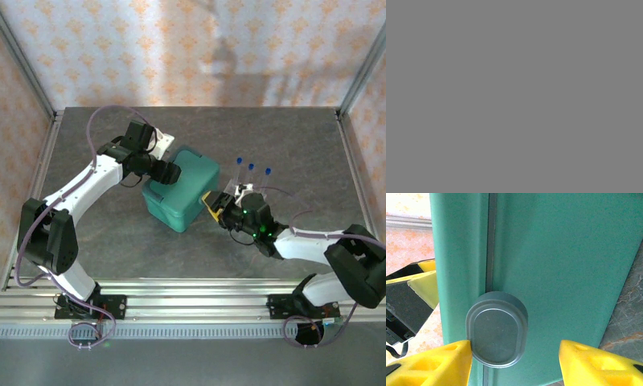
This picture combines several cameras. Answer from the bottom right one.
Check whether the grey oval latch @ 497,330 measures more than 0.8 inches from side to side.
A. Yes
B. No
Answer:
A. Yes
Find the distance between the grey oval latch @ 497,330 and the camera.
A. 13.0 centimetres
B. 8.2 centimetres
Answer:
B. 8.2 centimetres
